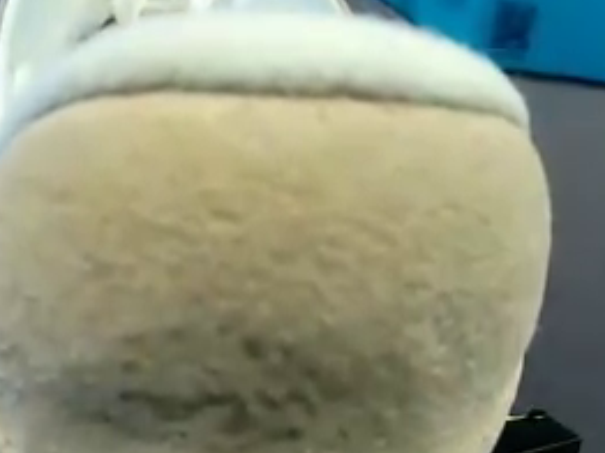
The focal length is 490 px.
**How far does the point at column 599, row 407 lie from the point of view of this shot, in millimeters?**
143

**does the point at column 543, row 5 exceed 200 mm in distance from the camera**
yes

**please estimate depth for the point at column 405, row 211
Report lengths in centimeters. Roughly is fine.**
5

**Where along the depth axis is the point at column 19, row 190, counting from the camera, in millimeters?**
42

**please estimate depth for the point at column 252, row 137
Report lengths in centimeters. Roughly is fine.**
4

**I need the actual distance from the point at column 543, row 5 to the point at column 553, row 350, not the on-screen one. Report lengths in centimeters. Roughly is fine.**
30

